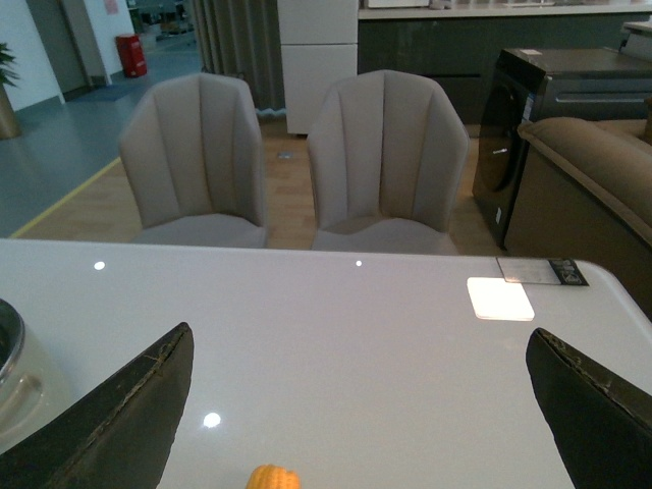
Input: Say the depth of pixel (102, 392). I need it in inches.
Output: Around 2.9 inches.
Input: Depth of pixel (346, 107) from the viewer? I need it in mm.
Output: Roughly 1109 millimetres from the viewpoint.
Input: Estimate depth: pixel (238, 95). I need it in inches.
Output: That's 44.3 inches.
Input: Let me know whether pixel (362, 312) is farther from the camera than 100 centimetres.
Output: No
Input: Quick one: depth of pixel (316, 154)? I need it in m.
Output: Roughly 1.123 metres.
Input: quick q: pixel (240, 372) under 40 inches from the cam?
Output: Yes
